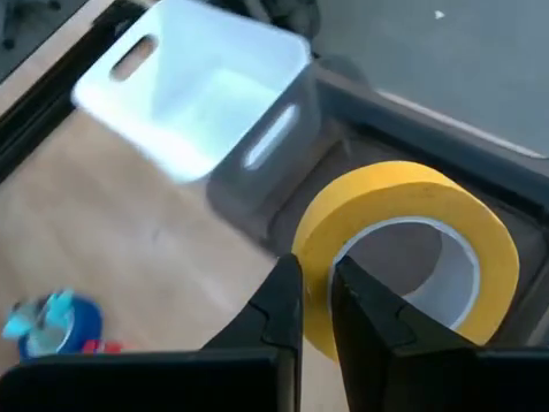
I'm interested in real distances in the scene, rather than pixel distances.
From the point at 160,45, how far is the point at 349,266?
353 millimetres

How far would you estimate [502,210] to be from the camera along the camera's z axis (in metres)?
0.242

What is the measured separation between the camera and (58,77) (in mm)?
473

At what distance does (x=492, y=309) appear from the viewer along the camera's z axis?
0.362 feet

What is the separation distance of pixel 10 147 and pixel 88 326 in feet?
0.902

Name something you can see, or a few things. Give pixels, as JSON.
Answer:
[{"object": "yellow ring-shaped tape roll", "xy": [404, 229]}]

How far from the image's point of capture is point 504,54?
1.037 metres

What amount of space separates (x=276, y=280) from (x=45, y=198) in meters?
0.407

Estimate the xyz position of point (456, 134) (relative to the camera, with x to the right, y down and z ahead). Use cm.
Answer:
(12.1, -4.8, 24.3)

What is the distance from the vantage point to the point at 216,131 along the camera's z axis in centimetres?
36.1

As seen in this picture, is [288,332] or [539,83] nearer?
[288,332]

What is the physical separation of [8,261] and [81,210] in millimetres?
92

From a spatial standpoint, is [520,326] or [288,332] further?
[520,326]

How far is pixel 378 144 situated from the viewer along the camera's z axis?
0.962 ft

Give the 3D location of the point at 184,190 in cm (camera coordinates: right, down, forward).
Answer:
(-8.2, -1.4, 34.7)

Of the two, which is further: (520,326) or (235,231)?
(235,231)

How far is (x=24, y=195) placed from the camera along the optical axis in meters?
0.423

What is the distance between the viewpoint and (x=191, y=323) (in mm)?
287
